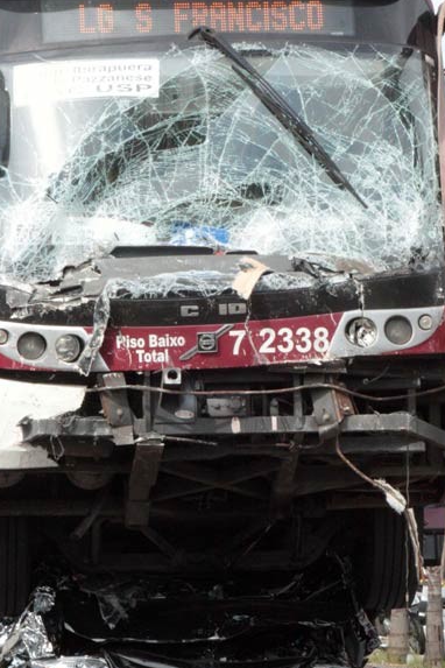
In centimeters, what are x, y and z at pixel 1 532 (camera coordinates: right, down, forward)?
(-120, 108, 2079)

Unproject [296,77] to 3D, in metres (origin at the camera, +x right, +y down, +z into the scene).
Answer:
(0.36, -1.25, 18.63)

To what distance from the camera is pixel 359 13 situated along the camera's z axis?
1902cm

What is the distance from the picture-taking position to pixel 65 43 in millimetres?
18772

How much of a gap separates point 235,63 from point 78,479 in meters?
2.18

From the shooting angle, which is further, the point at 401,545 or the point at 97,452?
the point at 401,545

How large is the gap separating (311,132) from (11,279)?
1661 mm

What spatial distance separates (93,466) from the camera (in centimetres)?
1801

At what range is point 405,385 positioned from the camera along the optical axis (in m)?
17.9

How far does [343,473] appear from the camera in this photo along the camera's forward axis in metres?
18.9

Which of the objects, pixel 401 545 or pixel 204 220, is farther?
pixel 401 545

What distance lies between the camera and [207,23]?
18898 mm

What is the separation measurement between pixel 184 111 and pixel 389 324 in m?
1.68

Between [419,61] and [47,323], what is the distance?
263 cm

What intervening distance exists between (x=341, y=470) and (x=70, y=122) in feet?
7.15

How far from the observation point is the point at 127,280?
57.6 feet

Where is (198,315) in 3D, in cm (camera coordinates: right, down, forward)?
(-11, -9, 1750)

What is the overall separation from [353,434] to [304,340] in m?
0.66

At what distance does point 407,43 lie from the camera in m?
19.0

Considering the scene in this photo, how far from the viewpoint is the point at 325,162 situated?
60.1ft
